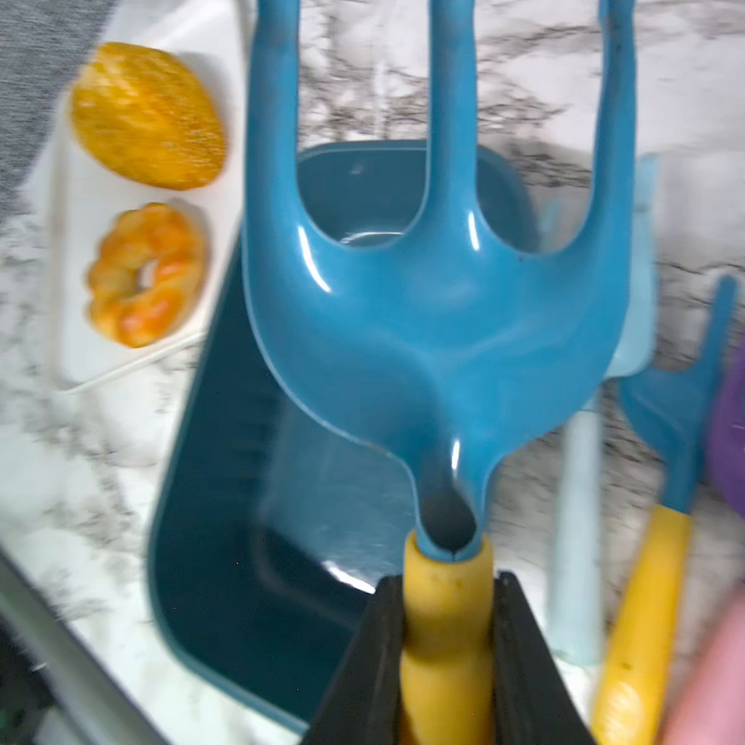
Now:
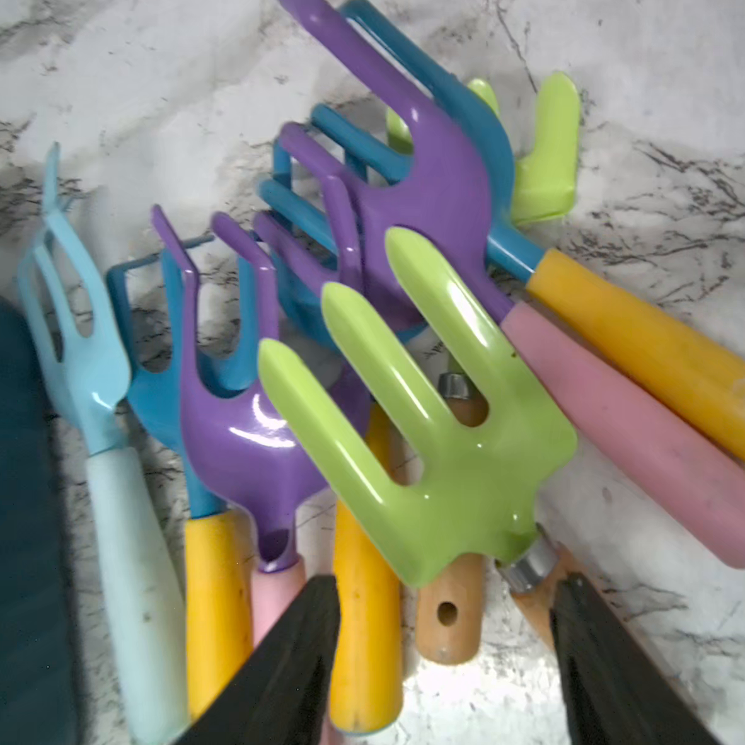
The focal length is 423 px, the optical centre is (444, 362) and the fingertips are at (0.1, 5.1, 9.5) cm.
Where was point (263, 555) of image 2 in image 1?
out of view
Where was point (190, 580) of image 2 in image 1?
[654, 557]
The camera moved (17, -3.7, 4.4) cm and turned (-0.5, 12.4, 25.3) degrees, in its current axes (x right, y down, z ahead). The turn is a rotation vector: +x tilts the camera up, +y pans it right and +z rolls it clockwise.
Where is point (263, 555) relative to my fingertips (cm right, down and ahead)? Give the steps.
Same point in image 1: out of view, so can't triangulate
Depth ≈ 14.6 cm
Right of the camera ≈ -6.2 cm
Down from the camera ≈ 6.2 cm
From the fingertips = (right, down, depth) - fingertips = (-6.2, 6.2, 14.6) - (0.1, 5.1, 9.5) = (-6.3, 1.1, 5.1) cm
Between the fingers? no
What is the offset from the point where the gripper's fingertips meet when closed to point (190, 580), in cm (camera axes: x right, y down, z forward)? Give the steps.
Same point in image 1: (654, 557)
Lens distortion: small
With the camera's turn undone = (654, 557) rotated by (0.5, -12.4, -25.3) degrees = (606, 456)
Parallax in x = 606 - 190 = 416 px
Pixels from centre = 606 - 444 = 162 px
Depth = (focal length × move right - pixels from centre × move ahead) / parallax = (423 × 17 - 162 × 4.4) / 416 = (7191 - 712.8) / 416 = 6478.2 / 416 = 15.6 cm
Right of the camera ≈ -9.4 cm
Down from the camera ≈ 7.5 cm
From the fingertips = (right, down, depth) - fingertips = (-9.4, 7.5, 15.6) - (0.1, 5.1, 9.5) = (-9.5, 2.4, 6.1) cm
Between the fingers? no
